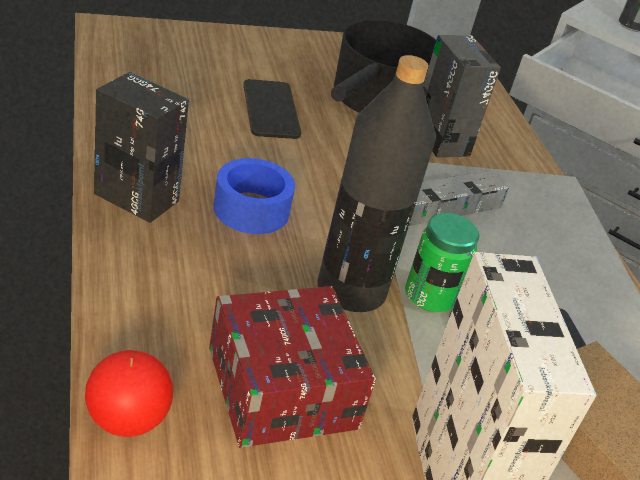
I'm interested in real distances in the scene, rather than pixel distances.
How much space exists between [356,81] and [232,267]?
1.170 ft

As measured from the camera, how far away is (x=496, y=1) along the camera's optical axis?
138.36 inches

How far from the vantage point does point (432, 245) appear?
1014 mm

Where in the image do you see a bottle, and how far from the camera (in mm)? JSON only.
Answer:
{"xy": [379, 190], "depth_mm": 933}

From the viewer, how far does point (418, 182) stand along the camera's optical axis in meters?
0.94

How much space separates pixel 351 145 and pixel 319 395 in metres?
0.27

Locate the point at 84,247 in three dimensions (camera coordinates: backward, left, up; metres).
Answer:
(-1.046, 0.282, -0.009)

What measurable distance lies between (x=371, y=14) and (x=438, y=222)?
2.32m

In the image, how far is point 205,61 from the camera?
1.45 meters

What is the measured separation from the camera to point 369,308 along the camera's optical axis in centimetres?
104.6

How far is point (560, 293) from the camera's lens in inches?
44.87

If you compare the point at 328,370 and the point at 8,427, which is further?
the point at 8,427

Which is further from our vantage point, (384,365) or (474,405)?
(384,365)

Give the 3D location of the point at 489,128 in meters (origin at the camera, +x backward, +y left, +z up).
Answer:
(-1.448, -0.281, 0.185)

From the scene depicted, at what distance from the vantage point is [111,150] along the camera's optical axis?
1070 mm

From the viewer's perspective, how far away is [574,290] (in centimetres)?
115.0

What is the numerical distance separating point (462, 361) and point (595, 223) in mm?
577

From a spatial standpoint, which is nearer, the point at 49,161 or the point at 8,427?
the point at 8,427
